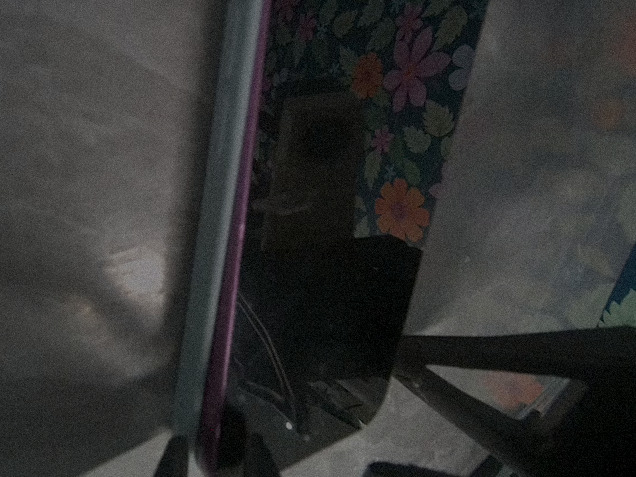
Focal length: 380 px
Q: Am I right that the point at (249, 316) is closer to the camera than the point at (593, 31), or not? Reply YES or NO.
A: YES
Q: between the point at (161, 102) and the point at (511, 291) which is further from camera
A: The point at (511, 291)
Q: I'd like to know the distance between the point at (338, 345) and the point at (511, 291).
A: 7.9 inches
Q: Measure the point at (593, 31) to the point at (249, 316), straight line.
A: 8.5 inches
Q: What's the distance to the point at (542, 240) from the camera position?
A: 11.2 inches
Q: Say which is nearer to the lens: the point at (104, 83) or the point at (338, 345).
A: The point at (104, 83)
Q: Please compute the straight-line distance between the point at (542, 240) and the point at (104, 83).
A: 11.3 inches
